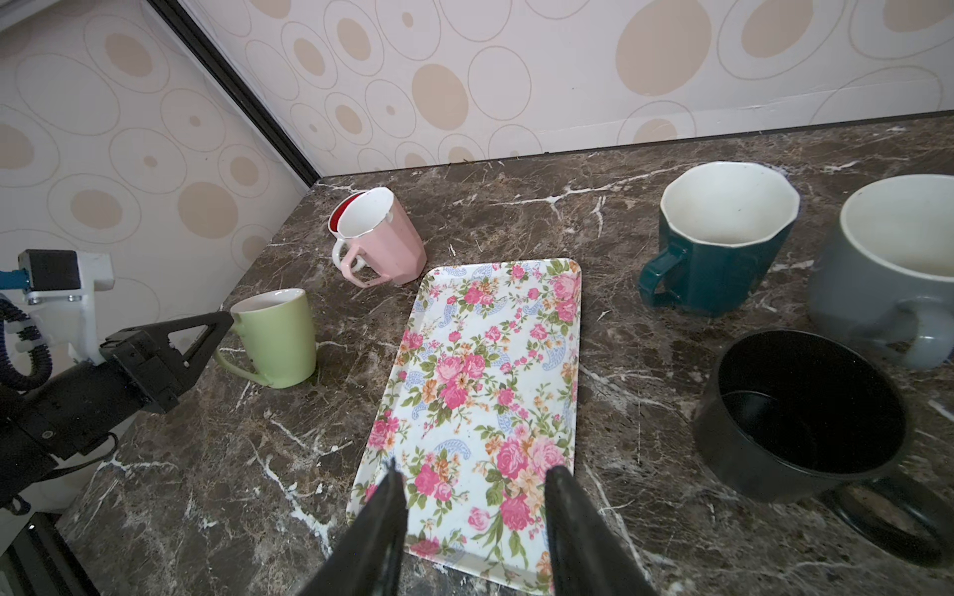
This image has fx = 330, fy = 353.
- Seen from the camera, does reaching the black mug at pixel [803, 427] from its left put the hand between the green mug at pixel [273, 326] and the black mug at pixel [803, 427]?
= yes
- Someone says the green mug at pixel [273, 326] is nearer to the camera than the black mug at pixel [803, 427]. Are they right?
= no
- Suppose the wrist-camera picture is spun 180 degrees. Of the green mug at pixel [273, 326] or the black mug at pixel [803, 427], which ends up closer to the image's bottom?
= the green mug
- Suppose the robot spins its wrist half a turn around the camera's viewing axis. Would the green mug at pixel [273, 326] then appear left or right of the black mug at pixel [803, 427]?
= right
- A shout from the camera bounces off each object. Which of the teal mug at pixel [730, 203] or the green mug at pixel [273, 326] sends its echo back quicker?
= the teal mug
- If rows were numbered upward starting from the bottom edge, which of the green mug at pixel [273, 326] or the teal mug at pixel [730, 203] would be in a higher-numbered row?
= the teal mug
